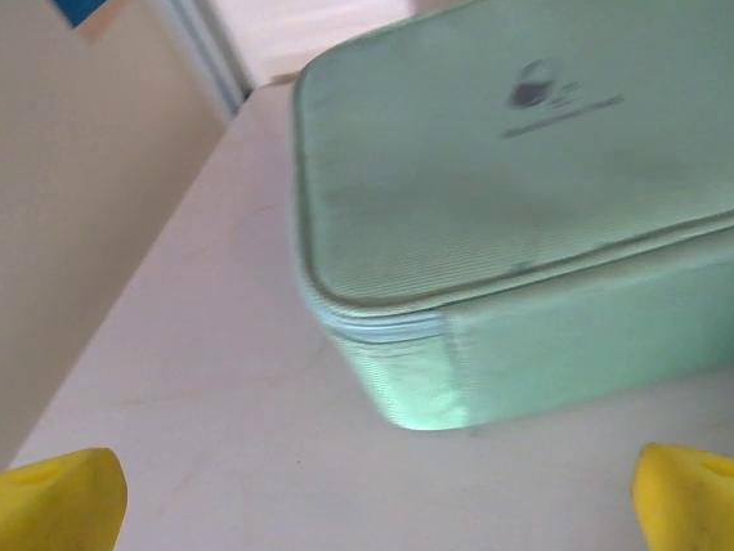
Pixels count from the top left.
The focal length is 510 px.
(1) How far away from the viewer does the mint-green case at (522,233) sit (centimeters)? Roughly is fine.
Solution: About 18 centimeters from the camera.
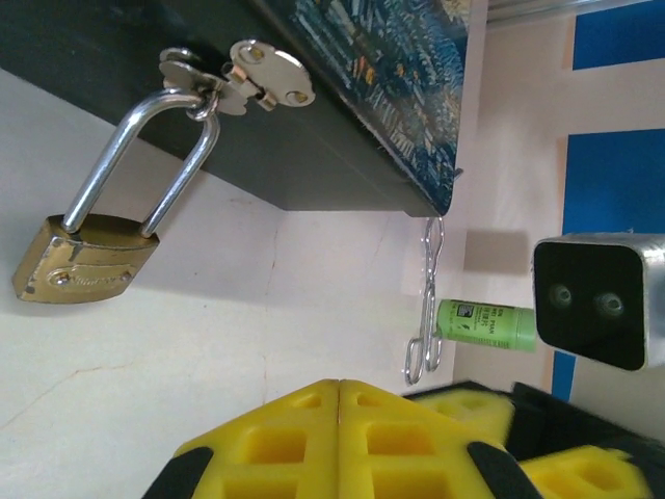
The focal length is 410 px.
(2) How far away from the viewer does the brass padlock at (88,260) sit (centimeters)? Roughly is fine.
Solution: About 11 centimeters from the camera.
